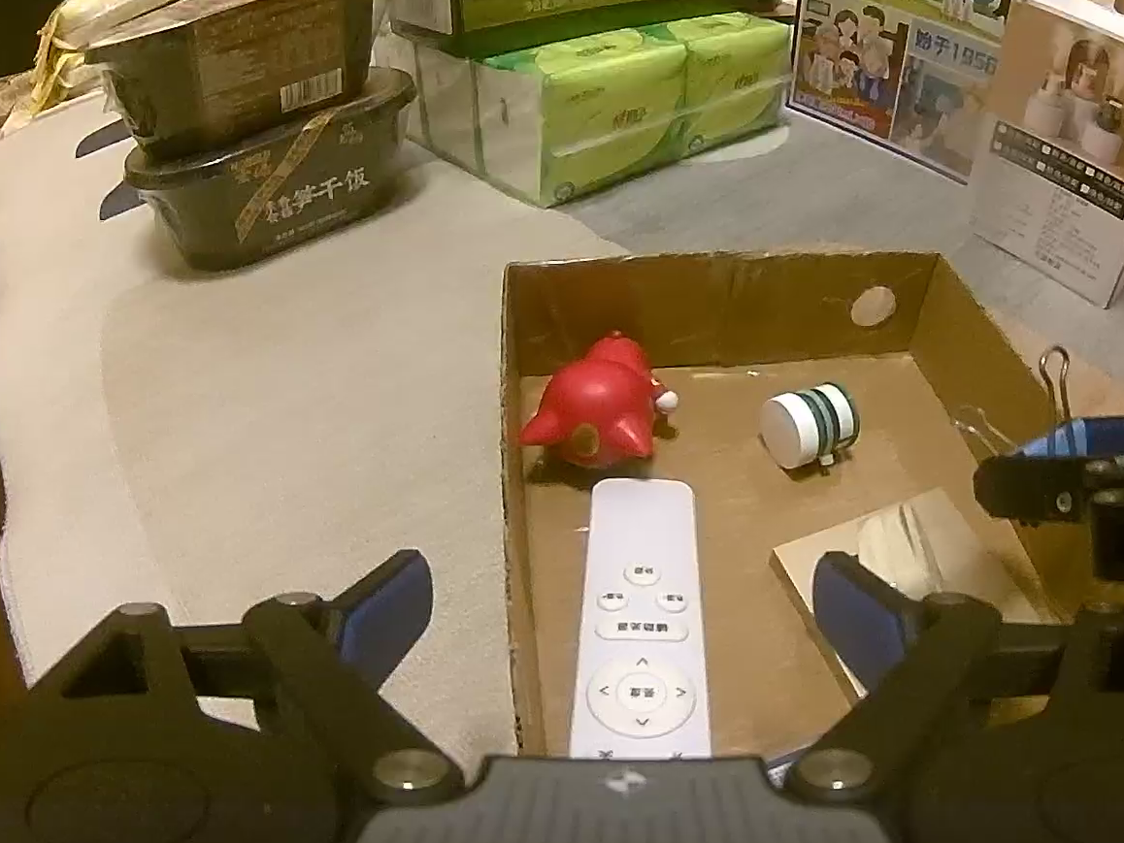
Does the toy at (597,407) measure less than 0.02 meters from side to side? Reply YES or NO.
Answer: NO
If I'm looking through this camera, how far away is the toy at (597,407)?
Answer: Its depth is about 0.273 meters.
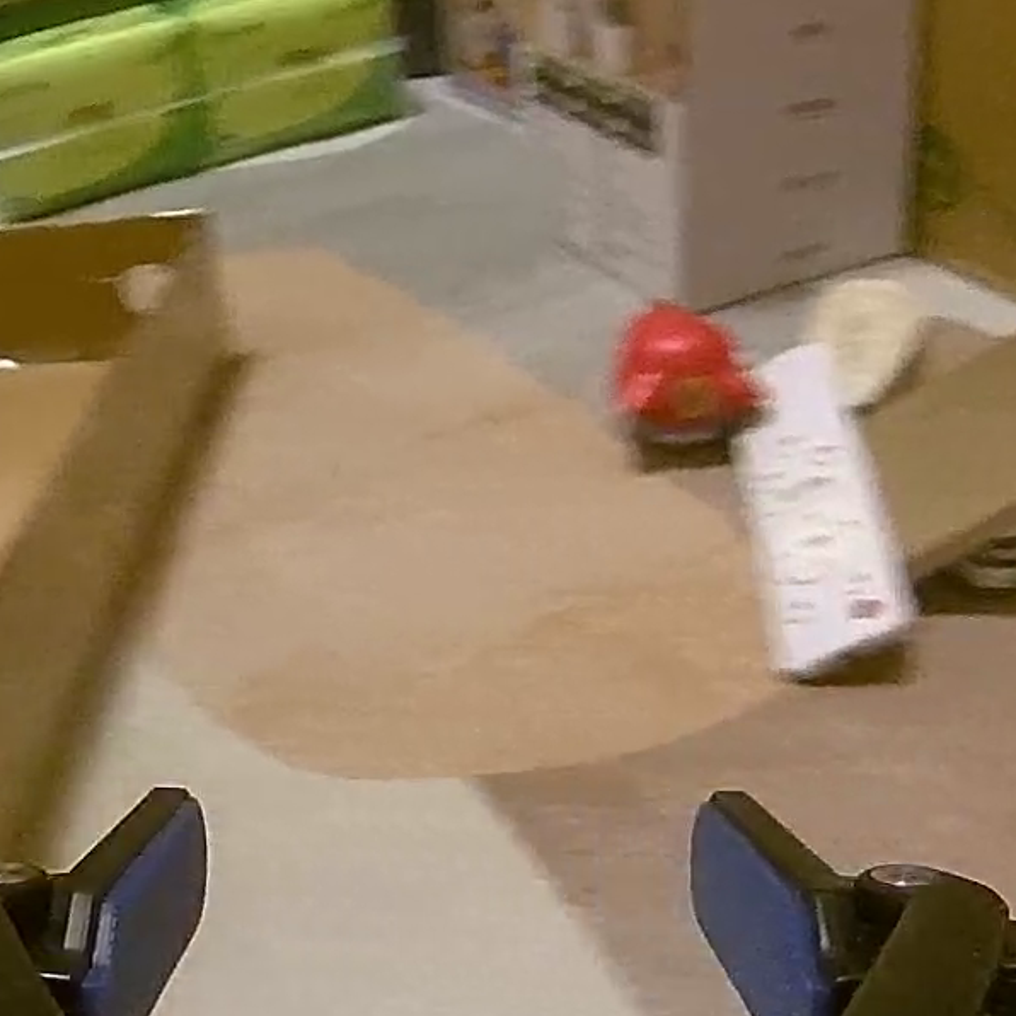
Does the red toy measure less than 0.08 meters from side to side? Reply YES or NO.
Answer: YES
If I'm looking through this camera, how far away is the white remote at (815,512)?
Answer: Its depth is about 0.373 meters.
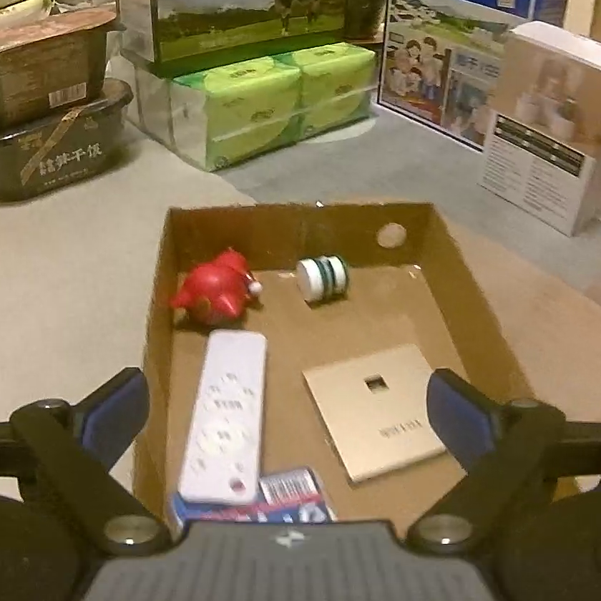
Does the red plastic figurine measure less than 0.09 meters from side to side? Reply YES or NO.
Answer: YES
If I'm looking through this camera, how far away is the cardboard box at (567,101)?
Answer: Its depth is about 0.449 meters.
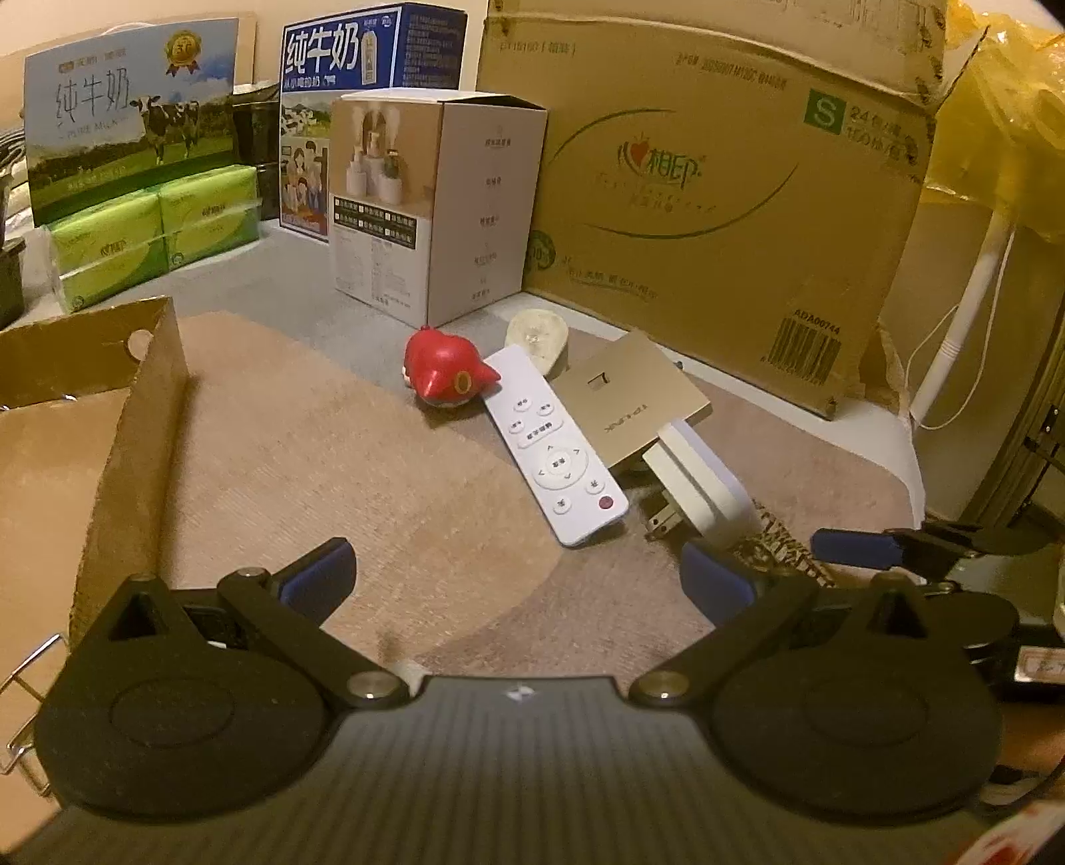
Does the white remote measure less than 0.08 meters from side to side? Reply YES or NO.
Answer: YES
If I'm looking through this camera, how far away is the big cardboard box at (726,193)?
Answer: Its depth is about 0.327 meters.
